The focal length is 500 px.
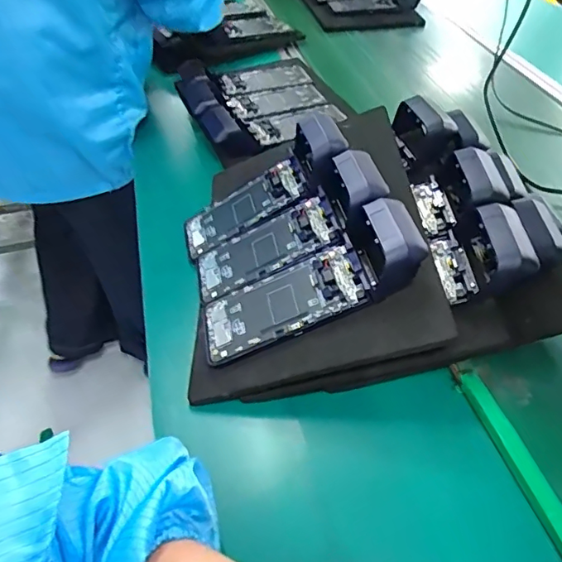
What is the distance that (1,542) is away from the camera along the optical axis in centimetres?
20.2

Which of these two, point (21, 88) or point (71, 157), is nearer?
point (21, 88)

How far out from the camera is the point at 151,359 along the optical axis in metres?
0.727

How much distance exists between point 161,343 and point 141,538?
47.1 cm

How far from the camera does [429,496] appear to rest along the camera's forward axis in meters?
0.422

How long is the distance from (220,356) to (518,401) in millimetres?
275

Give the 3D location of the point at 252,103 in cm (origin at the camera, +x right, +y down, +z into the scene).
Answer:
(-4.4, -29.3, 83.9)

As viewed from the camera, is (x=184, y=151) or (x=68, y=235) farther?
(x=68, y=235)

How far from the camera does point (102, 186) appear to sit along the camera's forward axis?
0.801 meters

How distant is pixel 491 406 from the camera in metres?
0.431

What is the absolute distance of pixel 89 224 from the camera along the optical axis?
112.8 cm

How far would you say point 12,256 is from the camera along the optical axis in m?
1.540

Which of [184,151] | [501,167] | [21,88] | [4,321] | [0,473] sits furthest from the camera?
[4,321]

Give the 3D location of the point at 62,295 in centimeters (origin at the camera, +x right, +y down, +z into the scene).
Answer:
(-51.4, 3.5, 127.4)

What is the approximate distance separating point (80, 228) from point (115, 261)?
4.35 inches

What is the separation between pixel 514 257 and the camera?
42.0 centimetres

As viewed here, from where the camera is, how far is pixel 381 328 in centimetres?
43.1

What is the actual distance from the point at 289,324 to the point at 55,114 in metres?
0.469

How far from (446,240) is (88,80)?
524mm

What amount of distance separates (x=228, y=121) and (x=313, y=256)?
0.314 metres

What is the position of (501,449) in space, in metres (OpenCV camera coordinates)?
(0.189, 0.144, 0.411)

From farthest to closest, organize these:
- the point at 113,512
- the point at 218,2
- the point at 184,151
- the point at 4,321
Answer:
the point at 4,321 → the point at 184,151 → the point at 218,2 → the point at 113,512
